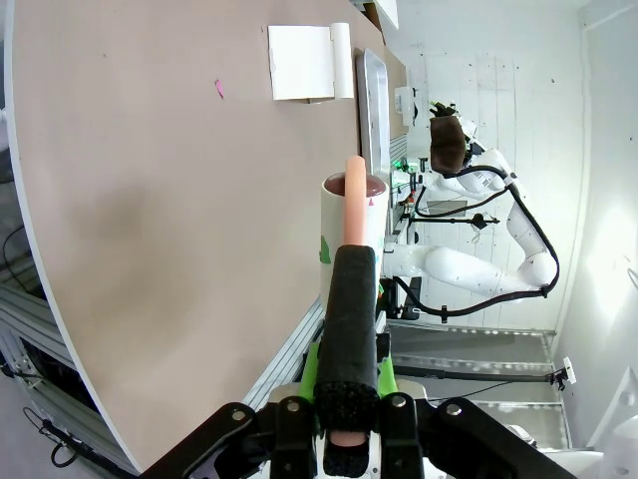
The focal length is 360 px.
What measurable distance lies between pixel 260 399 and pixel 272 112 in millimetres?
382

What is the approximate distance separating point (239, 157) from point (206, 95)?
8.3 centimetres

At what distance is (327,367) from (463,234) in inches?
156.70

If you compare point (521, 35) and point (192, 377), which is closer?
point (192, 377)

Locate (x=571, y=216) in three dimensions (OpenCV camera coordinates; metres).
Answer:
(2.825, -0.323, 3.354)

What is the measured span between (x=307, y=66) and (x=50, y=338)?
20.91 inches

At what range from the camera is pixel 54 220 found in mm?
185

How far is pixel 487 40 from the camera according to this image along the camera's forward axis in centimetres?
307.9

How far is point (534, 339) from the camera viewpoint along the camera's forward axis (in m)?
4.05

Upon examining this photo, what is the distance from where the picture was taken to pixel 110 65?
0.683 ft

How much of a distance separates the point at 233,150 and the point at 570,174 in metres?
4.05

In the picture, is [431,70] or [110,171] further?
[431,70]

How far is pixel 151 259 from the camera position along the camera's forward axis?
0.27 metres

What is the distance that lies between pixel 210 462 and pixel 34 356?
96.0 cm

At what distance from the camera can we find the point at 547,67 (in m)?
2.92

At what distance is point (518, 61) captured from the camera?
3033mm

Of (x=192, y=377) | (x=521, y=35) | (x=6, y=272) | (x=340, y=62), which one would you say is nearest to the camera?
(x=192, y=377)

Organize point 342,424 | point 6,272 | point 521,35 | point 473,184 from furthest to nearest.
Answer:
1. point 521,35
2. point 473,184
3. point 6,272
4. point 342,424

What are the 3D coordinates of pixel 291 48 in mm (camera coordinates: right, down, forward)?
(-36, -256, 424)

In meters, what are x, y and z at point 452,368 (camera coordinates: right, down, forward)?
(1.518, 1.412, 3.783)

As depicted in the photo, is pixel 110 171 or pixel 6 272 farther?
pixel 6 272

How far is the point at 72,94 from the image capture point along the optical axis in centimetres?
18.4

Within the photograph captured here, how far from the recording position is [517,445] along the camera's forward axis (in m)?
0.08
